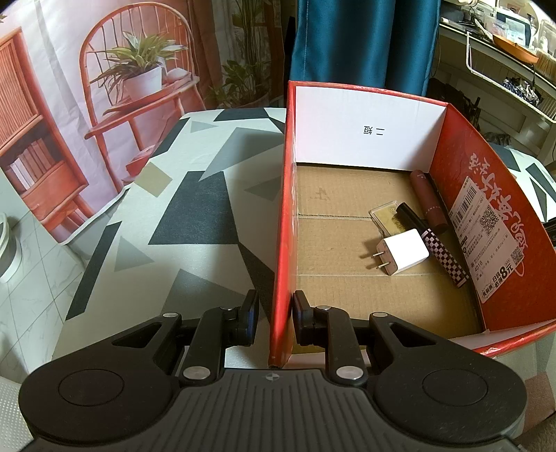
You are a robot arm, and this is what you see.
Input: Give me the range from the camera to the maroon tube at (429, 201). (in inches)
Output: Approx. 11.5 inches
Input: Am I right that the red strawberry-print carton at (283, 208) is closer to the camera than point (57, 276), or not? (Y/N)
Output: Y
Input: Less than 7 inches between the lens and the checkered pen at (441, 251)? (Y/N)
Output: N
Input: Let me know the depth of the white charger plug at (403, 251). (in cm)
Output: Approx. 24.6 centimetres
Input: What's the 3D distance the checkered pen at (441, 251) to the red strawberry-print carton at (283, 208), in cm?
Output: Approx. 22.2 centimetres
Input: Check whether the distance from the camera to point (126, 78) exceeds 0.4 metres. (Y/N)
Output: Y
